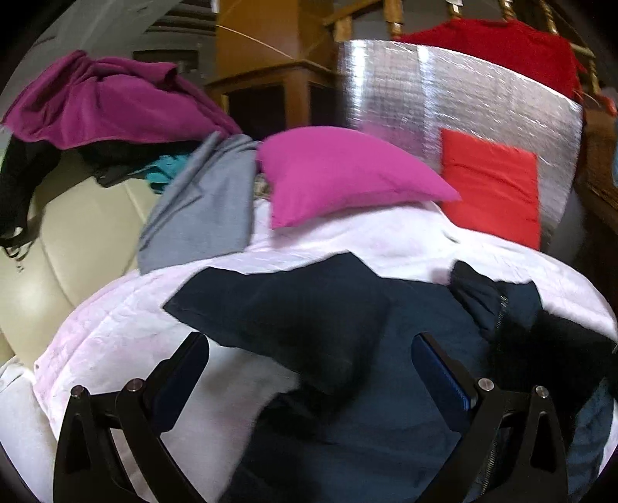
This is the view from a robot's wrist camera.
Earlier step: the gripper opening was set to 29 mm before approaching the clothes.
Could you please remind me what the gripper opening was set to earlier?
29 mm.
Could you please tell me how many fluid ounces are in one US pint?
16 US fluid ounces.
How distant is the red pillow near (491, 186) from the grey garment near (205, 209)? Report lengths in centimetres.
about 80.1 centimeters
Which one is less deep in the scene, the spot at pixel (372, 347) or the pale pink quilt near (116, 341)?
the spot at pixel (372, 347)
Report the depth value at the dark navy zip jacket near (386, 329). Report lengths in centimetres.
about 22.0 centimeters
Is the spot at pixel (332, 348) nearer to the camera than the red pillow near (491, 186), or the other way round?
the spot at pixel (332, 348)
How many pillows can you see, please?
Two pillows.
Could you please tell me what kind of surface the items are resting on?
They are resting on what looks like a bed covered with pale, whitish-pink bedding.
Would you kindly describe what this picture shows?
A dark jacket lies spread out in front of a black two-fingered gripper, with pillows, other clothes, a silver foil panel and wooden furniture behind it.
